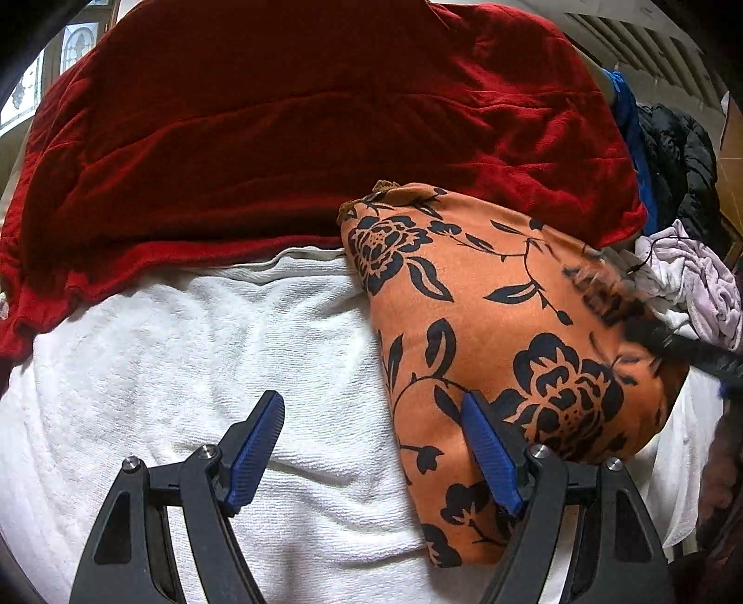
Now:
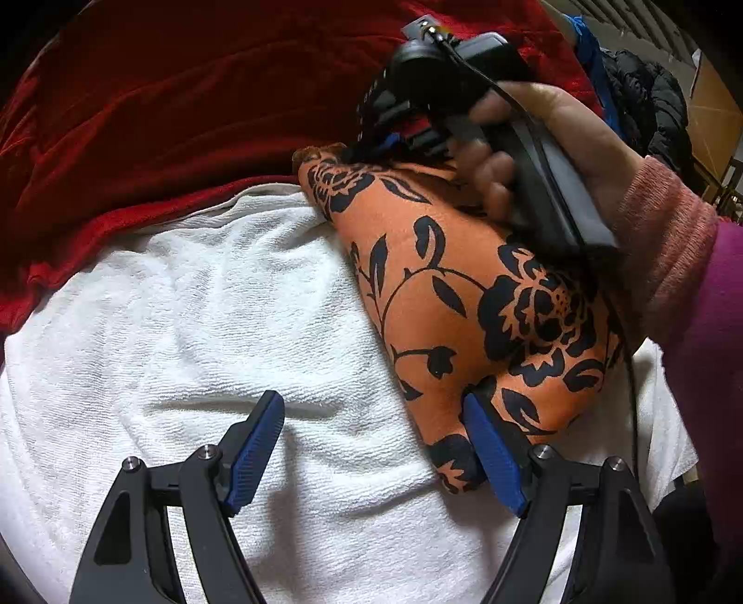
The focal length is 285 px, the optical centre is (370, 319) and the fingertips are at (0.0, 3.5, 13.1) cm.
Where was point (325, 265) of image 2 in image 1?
[356, 340]
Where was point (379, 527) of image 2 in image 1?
[372, 576]
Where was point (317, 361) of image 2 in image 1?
[339, 434]
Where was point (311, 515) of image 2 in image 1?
[315, 560]
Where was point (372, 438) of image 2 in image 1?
[378, 507]
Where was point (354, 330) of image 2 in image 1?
[376, 409]
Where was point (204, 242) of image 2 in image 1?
[245, 297]
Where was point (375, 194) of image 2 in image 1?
[400, 286]
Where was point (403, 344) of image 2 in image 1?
[405, 439]
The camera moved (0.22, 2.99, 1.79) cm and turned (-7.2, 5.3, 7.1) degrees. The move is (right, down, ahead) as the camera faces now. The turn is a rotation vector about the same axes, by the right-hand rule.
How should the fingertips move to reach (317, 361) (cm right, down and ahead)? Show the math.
Same point in image 1: (339, 434)
Lens distortion: too large to triangulate
Estimated depth ≈ 15.3 cm
Right of the camera = (x - centre x) · depth / focal length = (317 - 370) · 15.3 / 285 = -2.8 cm
Down from the camera = (y - centre y) · depth / focal length = (361 - 319) · 15.3 / 285 = 2.3 cm
From the fingertips = (right, down, depth) - fingertips = (-2.8, 2.3, 15.3) - (0.0, 3.5, 13.1) = (-2.8, -1.2, 2.2) cm
Between the fingers? no
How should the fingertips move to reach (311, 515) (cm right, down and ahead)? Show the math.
Same point in image 1: (315, 560)
Lens distortion: too large to triangulate
Estimated depth ≈ 11.2 cm
Right of the camera ≈ -2.9 cm
Down from the camera ≈ 9.5 cm
From the fingertips = (right, down, depth) - fingertips = (-2.9, 9.5, 11.2) - (0.0, 3.5, 13.1) = (-2.9, 6.0, -1.9) cm
Between the fingers? no
